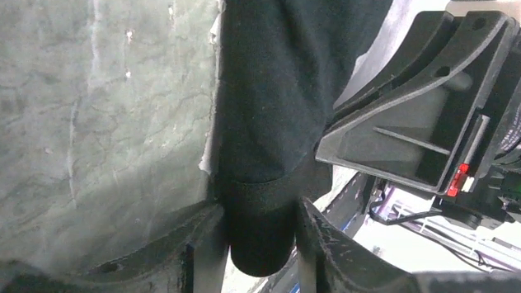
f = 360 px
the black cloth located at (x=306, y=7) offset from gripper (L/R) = 0.7 inches to the right
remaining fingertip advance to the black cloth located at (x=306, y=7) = 1.3 inches
